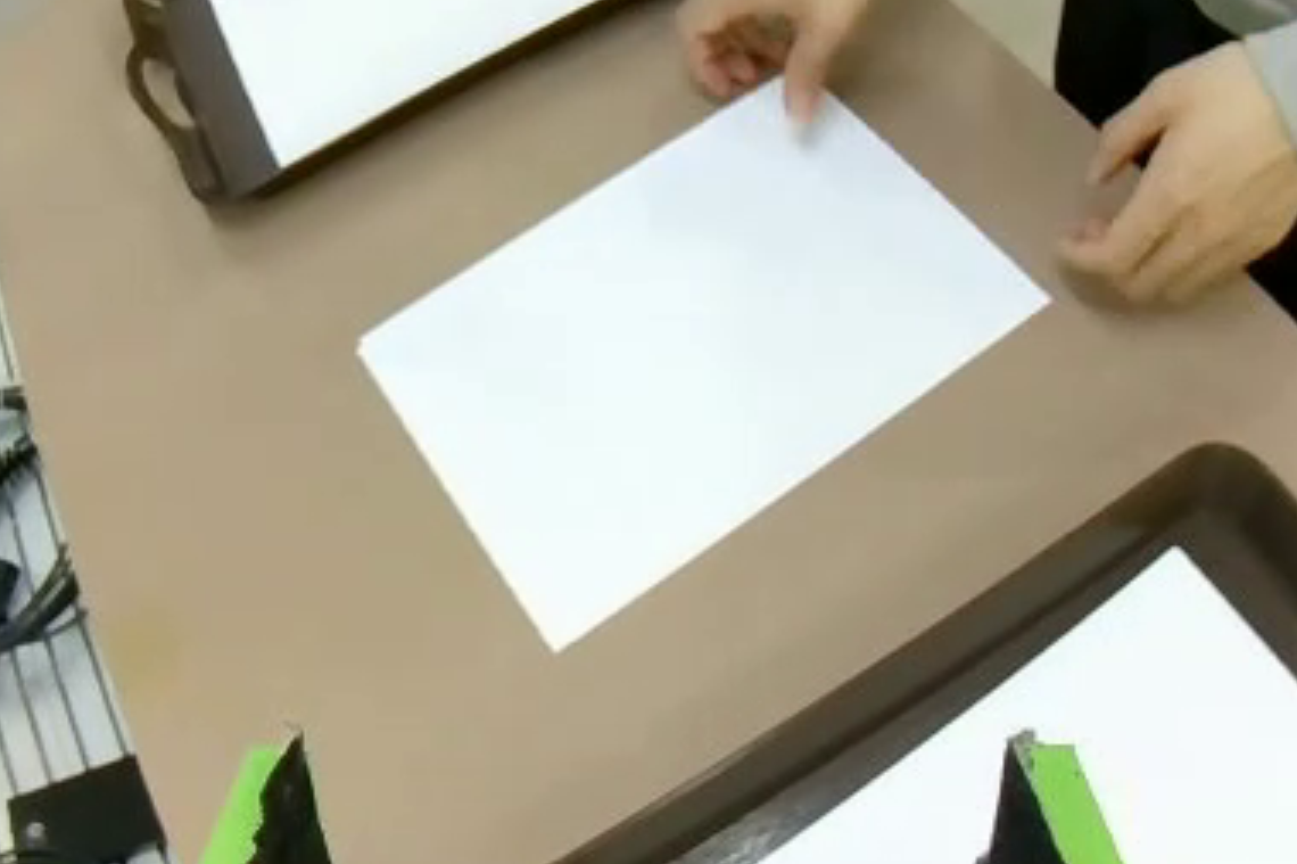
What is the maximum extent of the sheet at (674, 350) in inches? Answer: Roughly 11.6 inches
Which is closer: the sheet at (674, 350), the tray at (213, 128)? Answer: The sheet
